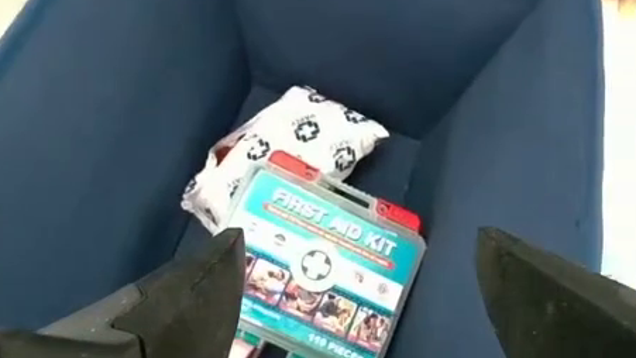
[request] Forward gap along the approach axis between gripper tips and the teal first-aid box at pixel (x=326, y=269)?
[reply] 18.1 cm
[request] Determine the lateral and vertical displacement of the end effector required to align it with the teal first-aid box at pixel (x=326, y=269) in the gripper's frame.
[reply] 0.8 cm left and 12.1 cm down
